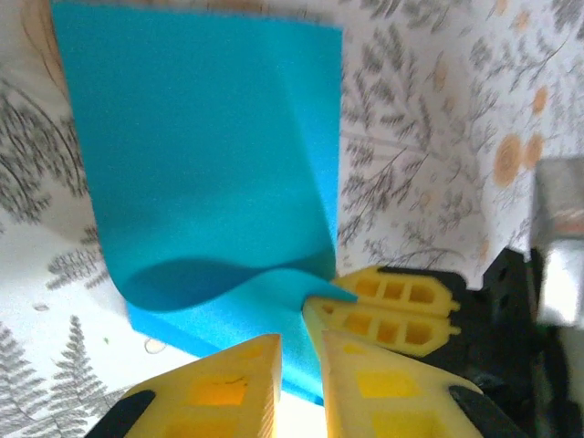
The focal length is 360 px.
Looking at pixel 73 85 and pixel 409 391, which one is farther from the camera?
pixel 73 85

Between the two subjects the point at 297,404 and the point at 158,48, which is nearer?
the point at 158,48

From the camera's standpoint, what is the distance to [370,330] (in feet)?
0.467

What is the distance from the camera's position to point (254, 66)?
0.128 meters

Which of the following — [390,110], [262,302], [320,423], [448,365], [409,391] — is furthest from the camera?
[320,423]

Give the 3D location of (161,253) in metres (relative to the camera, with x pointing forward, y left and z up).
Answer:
(0.126, 0.048, -0.012)

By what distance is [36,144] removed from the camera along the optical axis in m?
0.099

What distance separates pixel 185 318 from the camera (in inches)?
5.16

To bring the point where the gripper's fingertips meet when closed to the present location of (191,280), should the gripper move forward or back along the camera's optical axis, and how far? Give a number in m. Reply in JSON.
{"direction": "forward", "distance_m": 0.040}

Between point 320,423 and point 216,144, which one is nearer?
point 216,144

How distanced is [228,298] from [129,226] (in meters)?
0.046

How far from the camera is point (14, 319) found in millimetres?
106

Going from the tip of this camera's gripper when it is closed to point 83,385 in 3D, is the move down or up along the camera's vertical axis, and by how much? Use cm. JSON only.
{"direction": "down", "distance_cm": 2.3}

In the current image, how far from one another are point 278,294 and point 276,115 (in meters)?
0.075

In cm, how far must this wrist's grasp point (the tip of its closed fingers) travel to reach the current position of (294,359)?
7.7

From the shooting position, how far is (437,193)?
0.710ft

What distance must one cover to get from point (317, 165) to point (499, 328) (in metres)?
0.097

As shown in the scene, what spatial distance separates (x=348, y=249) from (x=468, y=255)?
12.5 centimetres

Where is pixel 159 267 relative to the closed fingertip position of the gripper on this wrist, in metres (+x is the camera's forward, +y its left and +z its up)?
(0.033, 0.050, 0.017)

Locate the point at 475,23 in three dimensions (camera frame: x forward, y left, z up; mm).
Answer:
(199, -102, 111)

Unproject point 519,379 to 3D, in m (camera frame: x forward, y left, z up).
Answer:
(0.118, -0.076, -0.054)

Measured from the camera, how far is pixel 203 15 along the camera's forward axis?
11.4 cm

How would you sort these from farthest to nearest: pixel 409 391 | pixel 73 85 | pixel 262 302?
pixel 262 302
pixel 73 85
pixel 409 391

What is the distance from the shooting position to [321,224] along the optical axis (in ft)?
0.544

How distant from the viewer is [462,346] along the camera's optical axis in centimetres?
12.8

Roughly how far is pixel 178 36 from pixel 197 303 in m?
0.092

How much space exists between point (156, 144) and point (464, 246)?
217 mm
